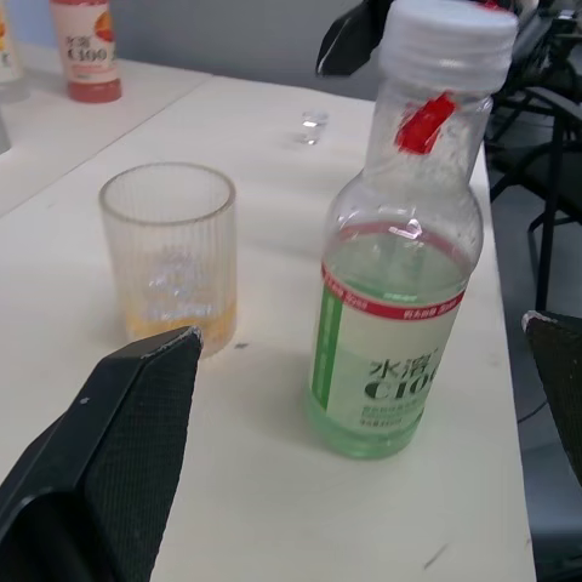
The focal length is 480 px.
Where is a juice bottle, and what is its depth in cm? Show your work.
Pixel: (84, 21)
Edges: (61, 54), (113, 44)
Size in pixels = √((113 − 61)² + (54 − 44)²) = 53 px
Real size ≈ 5.9 cm
Distance = focal length × real size ÷ size in pixels = 480 × 5.9 ÷ 53 = 53.4 cm
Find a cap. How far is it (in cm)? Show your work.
Pixel: (439, 43)
Edges: (385, 33), (510, 53)
Size in pixels = √((510 − 385)² + (53 − 33)²) = 127 px
Real size ≈ 3.8 cm
Distance = focal length × real size ÷ size in pixels = 480 × 3.8 ÷ 127 = 14.4 cm
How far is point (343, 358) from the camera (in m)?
0.201
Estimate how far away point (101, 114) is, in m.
0.547
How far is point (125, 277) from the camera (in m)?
0.244
